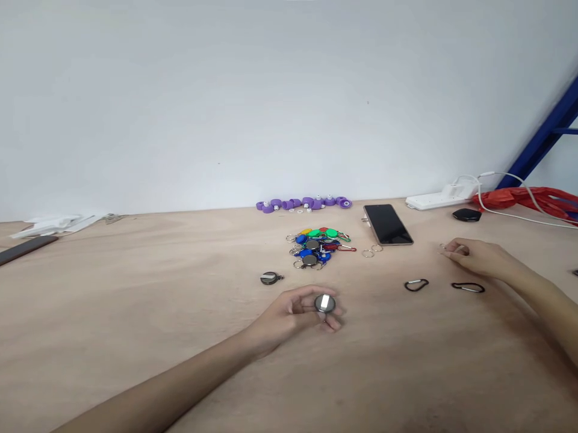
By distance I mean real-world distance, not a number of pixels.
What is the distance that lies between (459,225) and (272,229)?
1.609 feet

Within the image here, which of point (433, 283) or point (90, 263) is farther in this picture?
point (90, 263)

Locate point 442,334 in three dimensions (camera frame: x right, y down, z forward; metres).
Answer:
(0.211, 0.214, 0.244)

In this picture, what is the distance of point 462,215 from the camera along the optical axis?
48.1cm

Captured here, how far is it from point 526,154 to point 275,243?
805mm

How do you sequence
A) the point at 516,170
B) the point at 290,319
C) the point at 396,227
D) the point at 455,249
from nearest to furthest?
1. the point at 290,319
2. the point at 455,249
3. the point at 396,227
4. the point at 516,170

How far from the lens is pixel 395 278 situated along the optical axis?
1.104 feet

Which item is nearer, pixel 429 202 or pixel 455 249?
pixel 455 249

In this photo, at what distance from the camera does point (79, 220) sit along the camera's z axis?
74.0cm

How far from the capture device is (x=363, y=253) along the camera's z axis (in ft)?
1.323

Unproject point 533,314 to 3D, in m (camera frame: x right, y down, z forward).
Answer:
(0.355, 0.190, 0.249)

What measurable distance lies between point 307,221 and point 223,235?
0.785 ft

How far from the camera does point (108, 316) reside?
35.1cm

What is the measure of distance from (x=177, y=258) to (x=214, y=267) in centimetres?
10.4

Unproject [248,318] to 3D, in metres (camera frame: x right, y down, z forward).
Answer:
(-0.063, 0.218, 0.308)

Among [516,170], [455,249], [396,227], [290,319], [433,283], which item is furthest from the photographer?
[516,170]

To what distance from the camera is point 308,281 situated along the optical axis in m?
0.360

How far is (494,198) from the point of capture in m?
0.440

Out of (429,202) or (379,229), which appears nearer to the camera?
(379,229)

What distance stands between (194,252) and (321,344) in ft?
1.196

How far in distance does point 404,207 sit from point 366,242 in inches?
10.04

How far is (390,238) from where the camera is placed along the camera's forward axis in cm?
42.3

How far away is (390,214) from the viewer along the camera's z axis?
47.8 centimetres
